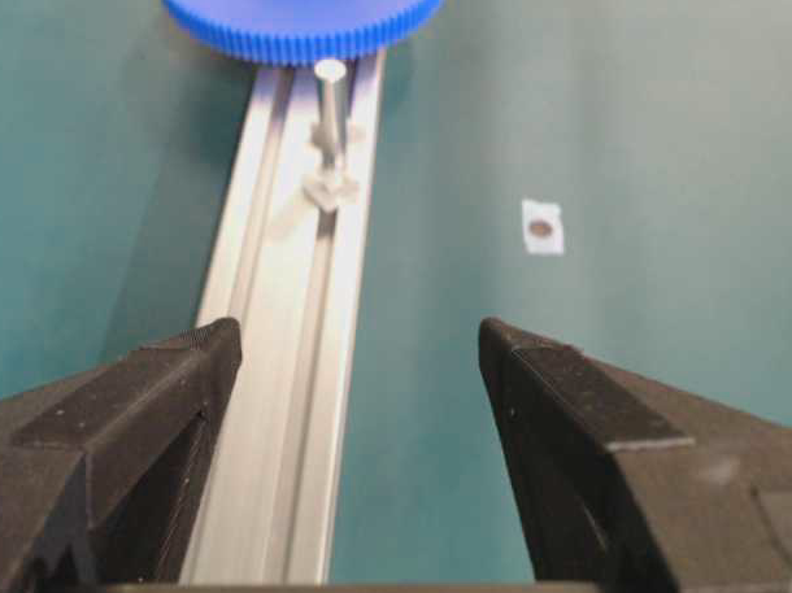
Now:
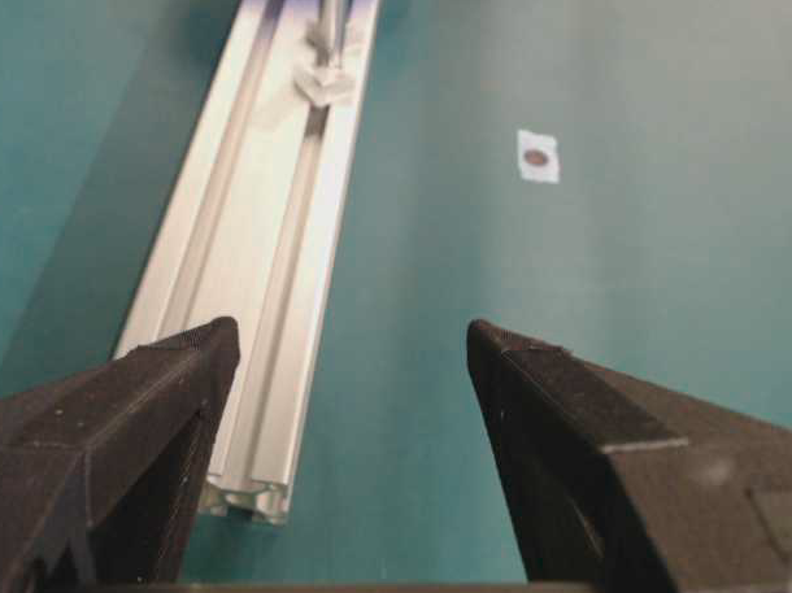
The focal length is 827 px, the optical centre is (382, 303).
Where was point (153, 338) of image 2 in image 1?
hidden
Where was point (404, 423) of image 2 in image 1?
[428, 515]
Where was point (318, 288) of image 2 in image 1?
[339, 397]
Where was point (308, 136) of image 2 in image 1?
[320, 239]
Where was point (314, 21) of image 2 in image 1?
[317, 123]
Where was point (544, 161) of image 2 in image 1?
[548, 231]
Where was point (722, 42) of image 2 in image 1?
[720, 81]
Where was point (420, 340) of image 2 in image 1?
[438, 430]
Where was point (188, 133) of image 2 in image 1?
[211, 238]
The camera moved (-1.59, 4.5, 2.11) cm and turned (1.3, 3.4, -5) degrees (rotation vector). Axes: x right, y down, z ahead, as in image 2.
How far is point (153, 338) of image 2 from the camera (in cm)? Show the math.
Match in image 1: hidden, so can't triangulate
Depth by eye ~ 26.9 cm
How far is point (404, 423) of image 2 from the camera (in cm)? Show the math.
Match in image 1: (428, 515)
Lens distortion: small
With the camera's turn undone = (428, 515) rotated by (-1.3, -3.4, 5) degrees = (360, 536)
Disparity in y = 536 - 423 = 113 px
Pixels from centre = 536 - 303 = 233 px
Depth = (focal length * move down - pixels from centre * move ahead) / disparity = (827 * 4.5 - 233 * 2.11) / 113 = (3721.5 - 491.63) / 113 = 3229.87 / 113 = 28.6 cm
